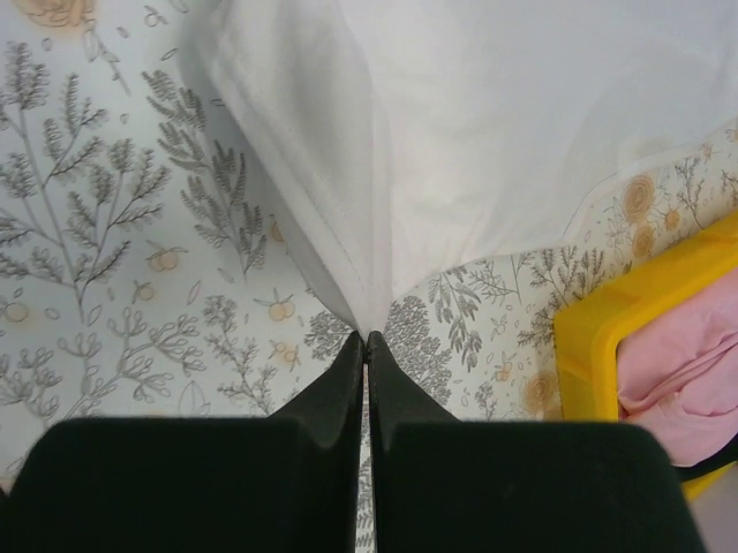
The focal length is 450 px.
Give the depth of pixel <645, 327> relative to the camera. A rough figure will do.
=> Roughly 382mm.
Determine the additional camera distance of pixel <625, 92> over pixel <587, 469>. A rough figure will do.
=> Roughly 302mm.
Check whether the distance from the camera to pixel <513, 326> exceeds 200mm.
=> Yes.
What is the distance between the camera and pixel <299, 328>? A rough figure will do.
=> Roughly 272mm.
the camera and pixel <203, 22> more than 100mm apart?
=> Yes.
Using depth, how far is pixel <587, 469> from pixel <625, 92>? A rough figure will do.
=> Roughly 381mm.
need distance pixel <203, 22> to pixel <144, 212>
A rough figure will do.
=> Roughly 92mm.
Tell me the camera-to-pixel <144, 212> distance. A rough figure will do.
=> Roughly 219mm.
